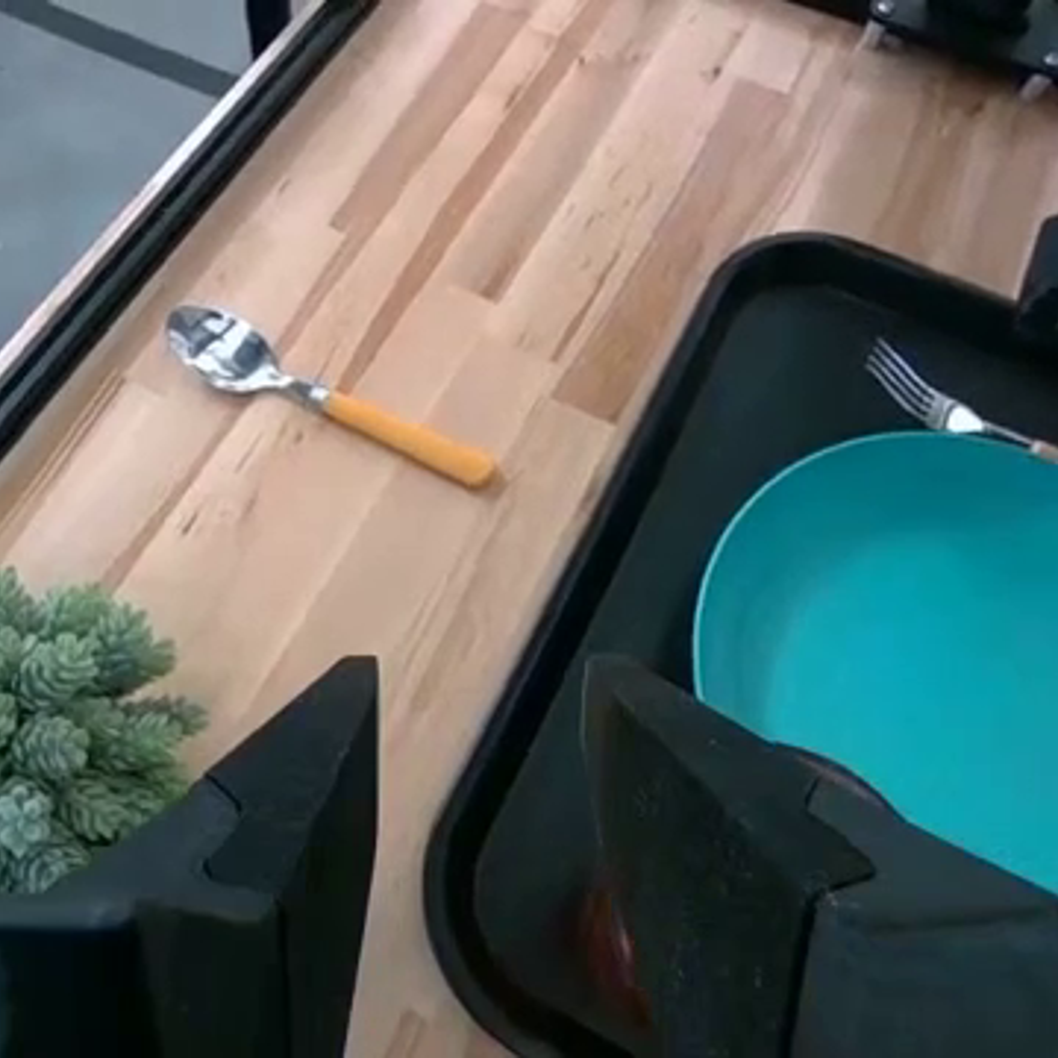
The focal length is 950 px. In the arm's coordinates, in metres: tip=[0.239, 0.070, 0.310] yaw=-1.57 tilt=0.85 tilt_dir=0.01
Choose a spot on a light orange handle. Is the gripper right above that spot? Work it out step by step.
Light orange handle: at (362, 415)
Going straight down, the gripper lands at: (444, 951)
Gap right in the picture ≈ -0.038 m
Gap up in the picture ≈ 0.261 m
Picture right, in the arm's axes = (cos(yaw), sin(yaw)) = (cos(-1.57), sin(-1.57)) = (0.001, -1.000)
Picture up, in the arm's axes = (-sin(yaw), cos(yaw)) = (1.000, 0.001)
Move = gap right * picture right + gap up * picture up = -0.038 * (0.001, -1.000) + 0.261 * (1.000, 0.001) = (0.261, 0.038) m
New position = tip + move = (0.239, 0.070) + (0.261, 0.038) = (0.500, 0.108) m
Distance to move = sqrt(0.261^2 + 0.038^2) = 0.264 m
Lined up (within 0.02 m)? 0.264 >= 0.02, so no
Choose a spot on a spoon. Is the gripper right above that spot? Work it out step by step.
Spoon: at (218, 348)
Going straight down, the gripper lands at: (444, 951)
Gap right in the picture ≈ -0.116 m
Gap up in the picture ≈ 0.300 m
Picture right, in the arm's axes = (cos(yaw), sin(yaw)) = (cos(-1.57), sin(-1.57)) = (0.001, -1.000)
Picture up, in the arm's axes = (-sin(yaw), cos(yaw)) = (1.000, 0.001)
Move = gap right * picture right + gap up * picture up = -0.116 * (0.001, -1.000) + 0.300 * (1.000, 0.001) = (0.300, 0.116) m
New position = tip + move = (0.239, 0.070) + (0.300, 0.116) = (0.539, 0.186) m
Distance to move = sqrt(0.300^2 + 0.116^2) = 0.322 m
Lined up (within 0.02 m)? 0.322 >= 0.02, so no
